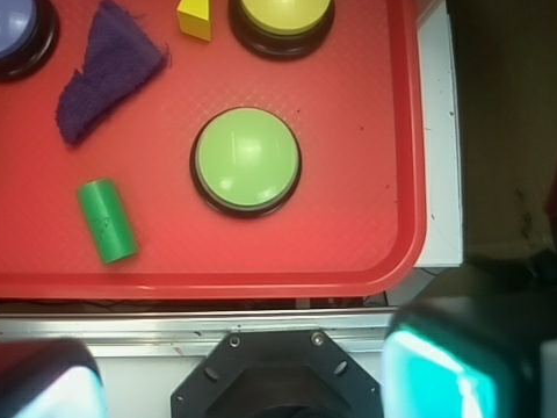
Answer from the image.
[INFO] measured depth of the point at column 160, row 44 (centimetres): 30.5
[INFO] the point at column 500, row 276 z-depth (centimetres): 31.5
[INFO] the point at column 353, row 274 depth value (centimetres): 30.1
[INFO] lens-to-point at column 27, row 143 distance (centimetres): 28.7
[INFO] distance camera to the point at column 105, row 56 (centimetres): 29.4
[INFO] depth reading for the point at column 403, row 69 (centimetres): 31.8
